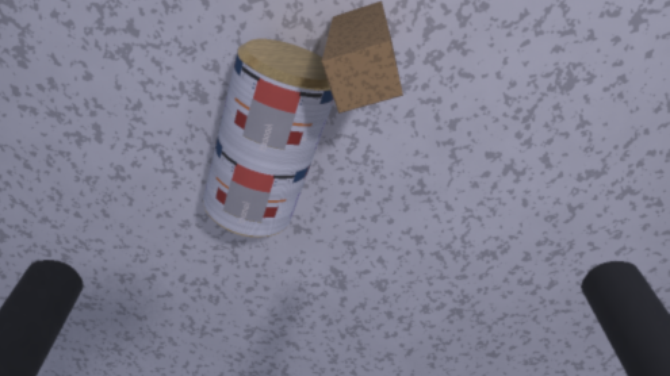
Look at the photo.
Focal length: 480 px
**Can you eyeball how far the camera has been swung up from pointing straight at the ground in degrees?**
approx. 31°

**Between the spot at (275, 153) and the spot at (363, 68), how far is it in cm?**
approx. 9 centimetres

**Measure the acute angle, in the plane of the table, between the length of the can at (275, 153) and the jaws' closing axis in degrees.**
approx. 71°

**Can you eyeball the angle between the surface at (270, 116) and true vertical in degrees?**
approx. 88°

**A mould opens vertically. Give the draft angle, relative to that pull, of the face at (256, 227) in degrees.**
approx. 71°

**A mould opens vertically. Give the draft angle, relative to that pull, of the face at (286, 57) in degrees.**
approx. 0°

